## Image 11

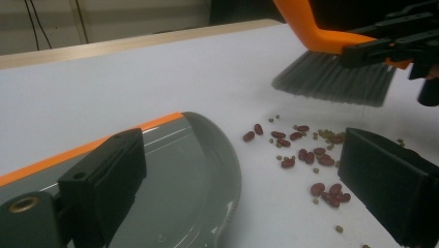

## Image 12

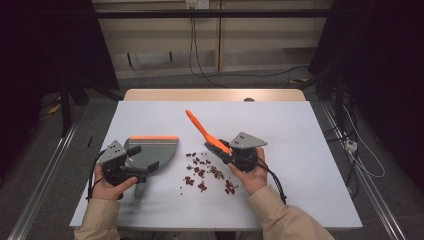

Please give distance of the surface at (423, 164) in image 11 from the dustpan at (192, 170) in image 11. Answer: Approx. 16.7 cm
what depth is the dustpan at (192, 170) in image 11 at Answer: Approx. 20.1 cm
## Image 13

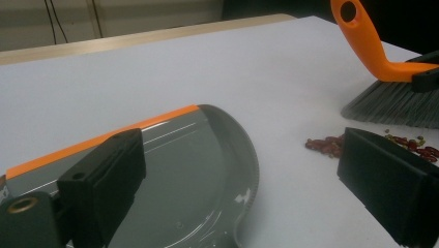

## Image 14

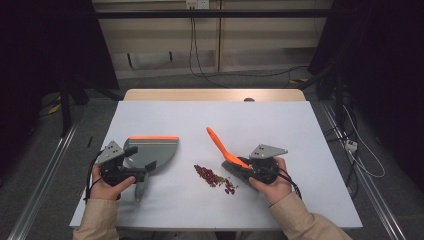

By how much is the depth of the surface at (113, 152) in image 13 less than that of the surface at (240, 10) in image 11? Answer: 135.7 cm
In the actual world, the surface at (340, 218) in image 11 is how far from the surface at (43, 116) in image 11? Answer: Approx. 30.4 cm
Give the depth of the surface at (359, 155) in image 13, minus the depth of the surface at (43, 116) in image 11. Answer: -15.4 cm
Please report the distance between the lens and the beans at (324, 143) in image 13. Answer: Approx. 24.1 cm
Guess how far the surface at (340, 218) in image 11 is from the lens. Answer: Approx. 18.7 cm
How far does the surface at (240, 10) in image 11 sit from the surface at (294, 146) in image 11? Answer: Approx. 140.1 cm
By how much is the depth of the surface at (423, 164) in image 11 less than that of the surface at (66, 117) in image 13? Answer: 17.5 cm
